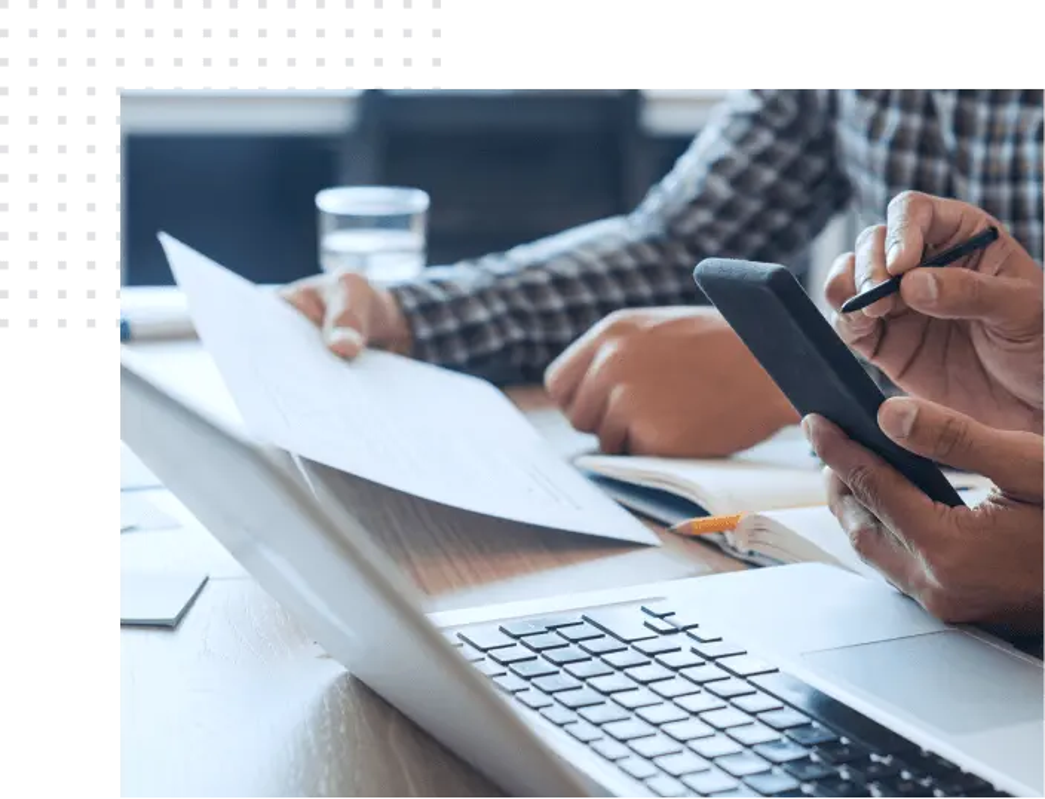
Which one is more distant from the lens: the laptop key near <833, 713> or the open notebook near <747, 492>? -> The open notebook.
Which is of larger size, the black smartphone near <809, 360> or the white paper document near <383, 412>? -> The white paper document.
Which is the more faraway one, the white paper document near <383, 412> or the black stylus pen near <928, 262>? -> The white paper document.
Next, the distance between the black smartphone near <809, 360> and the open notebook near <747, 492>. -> About 198 mm.
